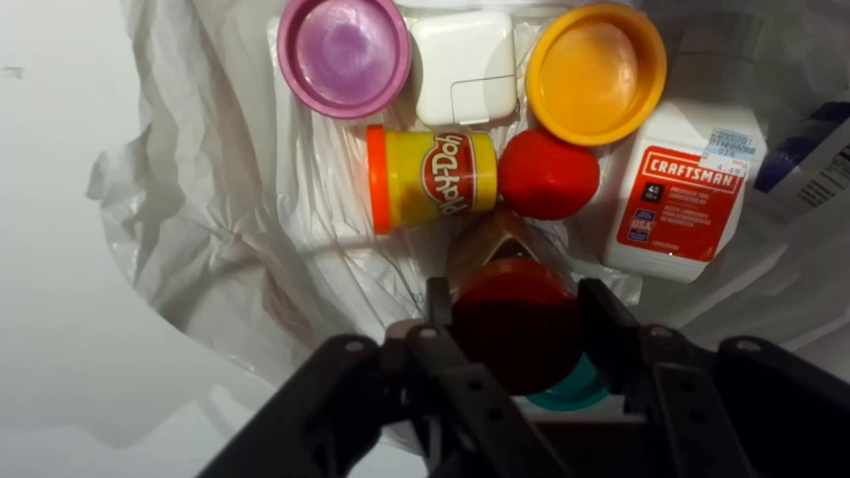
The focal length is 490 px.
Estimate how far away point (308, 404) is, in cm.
9.7
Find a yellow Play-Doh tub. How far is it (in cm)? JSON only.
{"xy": [431, 174], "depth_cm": 20.8}
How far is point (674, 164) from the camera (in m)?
0.209
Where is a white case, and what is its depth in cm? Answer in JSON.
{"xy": [465, 67], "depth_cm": 20.7}
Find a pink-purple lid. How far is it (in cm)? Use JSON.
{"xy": [344, 56], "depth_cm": 18.6}
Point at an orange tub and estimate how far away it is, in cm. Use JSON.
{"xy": [597, 73], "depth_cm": 18.6}
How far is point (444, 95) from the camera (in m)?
0.211
